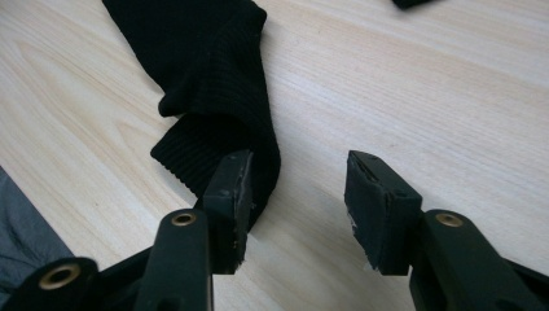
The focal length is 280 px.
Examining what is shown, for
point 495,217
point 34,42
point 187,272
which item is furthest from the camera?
point 34,42

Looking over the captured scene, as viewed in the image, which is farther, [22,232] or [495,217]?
[22,232]

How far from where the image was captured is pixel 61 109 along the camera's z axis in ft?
0.62

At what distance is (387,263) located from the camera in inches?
2.90

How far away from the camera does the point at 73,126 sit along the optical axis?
18.1 cm

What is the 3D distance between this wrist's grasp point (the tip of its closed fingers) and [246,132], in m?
0.03

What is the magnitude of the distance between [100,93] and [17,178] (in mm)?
72

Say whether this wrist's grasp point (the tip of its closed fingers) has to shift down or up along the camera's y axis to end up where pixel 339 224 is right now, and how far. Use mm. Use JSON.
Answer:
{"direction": "down", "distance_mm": 24}

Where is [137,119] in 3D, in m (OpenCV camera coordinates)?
(-0.083, -0.021, 0.171)

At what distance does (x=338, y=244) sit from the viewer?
12.2 cm

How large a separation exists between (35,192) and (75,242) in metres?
0.05

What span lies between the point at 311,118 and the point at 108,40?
16.6 cm

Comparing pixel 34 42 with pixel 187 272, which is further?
pixel 34 42

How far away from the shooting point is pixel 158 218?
0.472ft

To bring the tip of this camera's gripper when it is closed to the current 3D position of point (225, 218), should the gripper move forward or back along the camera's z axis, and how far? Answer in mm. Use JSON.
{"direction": "back", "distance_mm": 41}

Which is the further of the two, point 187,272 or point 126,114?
point 126,114

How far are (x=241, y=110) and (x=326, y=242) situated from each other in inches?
2.71

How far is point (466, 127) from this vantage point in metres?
0.13

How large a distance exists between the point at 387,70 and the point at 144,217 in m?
0.15

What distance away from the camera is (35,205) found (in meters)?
0.16

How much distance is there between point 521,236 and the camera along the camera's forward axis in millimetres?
109

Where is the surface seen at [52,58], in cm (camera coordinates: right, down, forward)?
(-16.8, -7.3, 21.2)

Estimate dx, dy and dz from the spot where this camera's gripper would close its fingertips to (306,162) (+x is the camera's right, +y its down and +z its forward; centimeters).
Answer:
(0.7, -0.3, 2.6)

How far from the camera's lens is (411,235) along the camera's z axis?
71 millimetres

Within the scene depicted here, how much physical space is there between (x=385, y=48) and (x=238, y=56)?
0.259 ft

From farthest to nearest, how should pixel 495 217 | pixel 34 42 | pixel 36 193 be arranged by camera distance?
1. pixel 34 42
2. pixel 36 193
3. pixel 495 217

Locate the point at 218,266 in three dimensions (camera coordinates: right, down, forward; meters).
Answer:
(-0.015, 0.029, 0.074)
